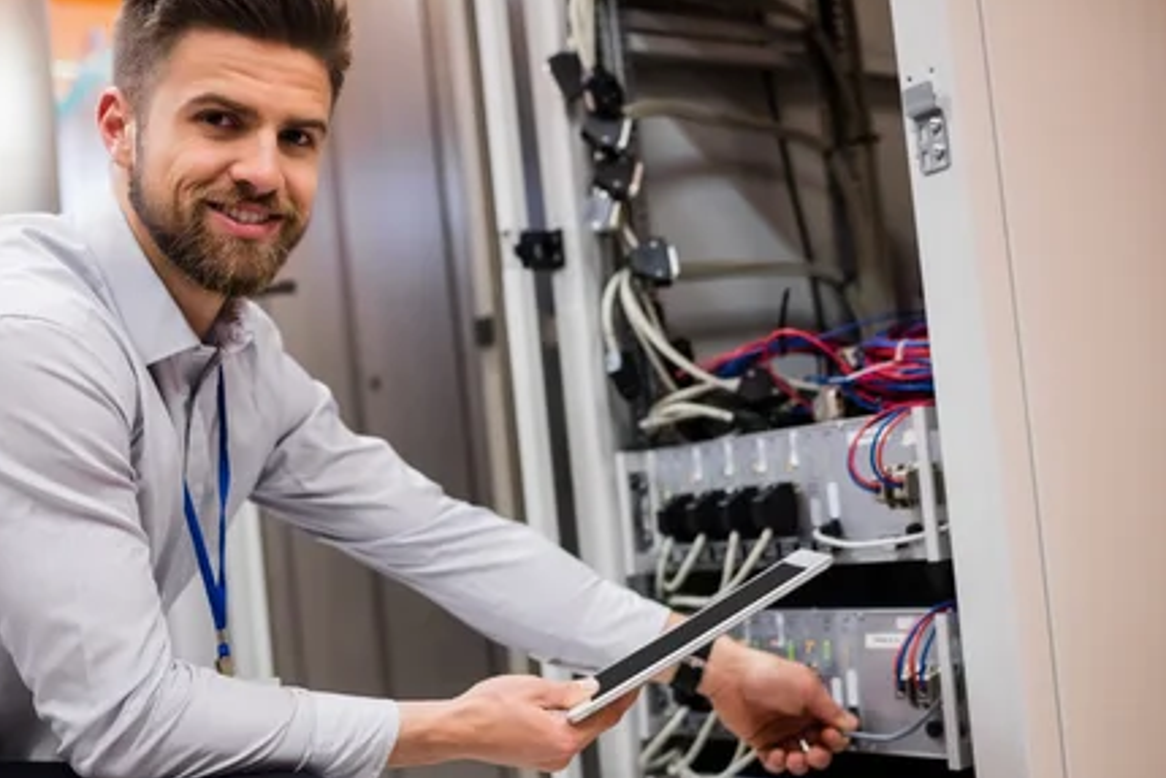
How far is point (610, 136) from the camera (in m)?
1.917
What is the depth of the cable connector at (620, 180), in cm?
191.6
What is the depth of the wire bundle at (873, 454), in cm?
151.8
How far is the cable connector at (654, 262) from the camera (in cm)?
187.4
